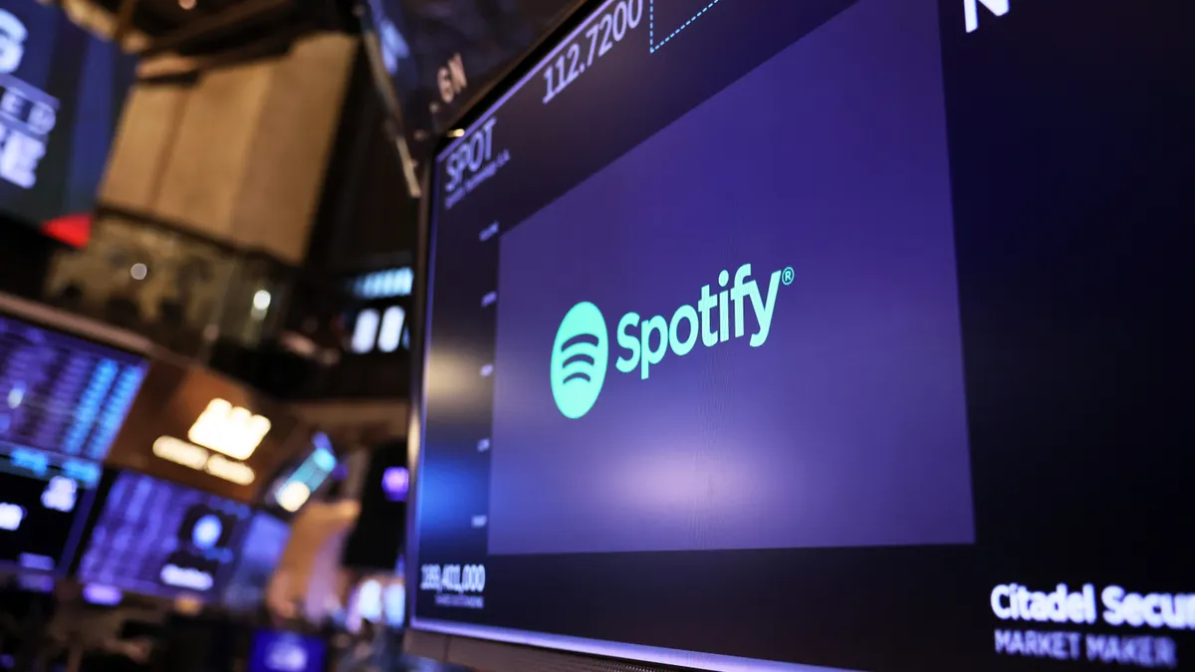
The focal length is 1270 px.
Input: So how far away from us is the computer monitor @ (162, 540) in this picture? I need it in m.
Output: 3.99 m
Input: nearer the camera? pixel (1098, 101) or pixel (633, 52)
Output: Pixel (1098, 101)
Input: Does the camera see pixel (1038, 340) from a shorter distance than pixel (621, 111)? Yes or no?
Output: Yes
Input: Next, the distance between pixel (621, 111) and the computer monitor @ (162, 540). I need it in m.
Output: 2.55 m
